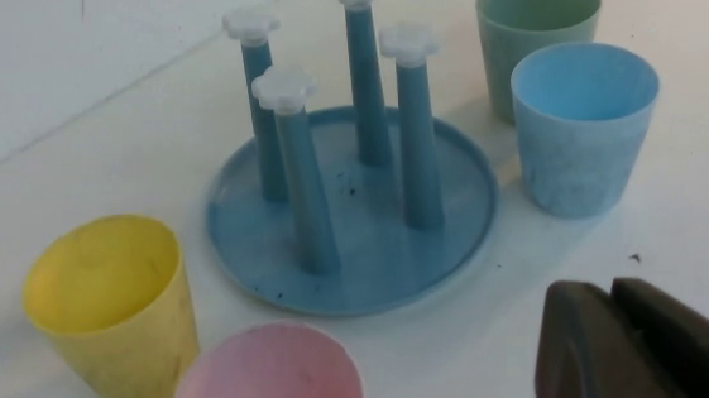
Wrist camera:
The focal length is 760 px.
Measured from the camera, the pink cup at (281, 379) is 34.8 cm away.
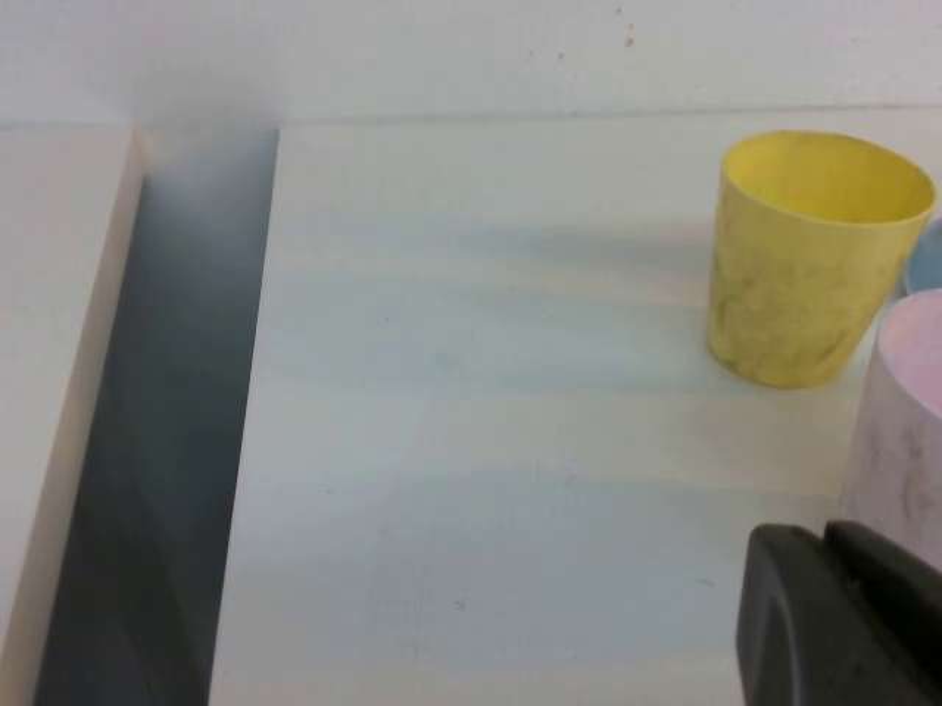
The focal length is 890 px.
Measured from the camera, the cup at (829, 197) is 37.6 cm away.
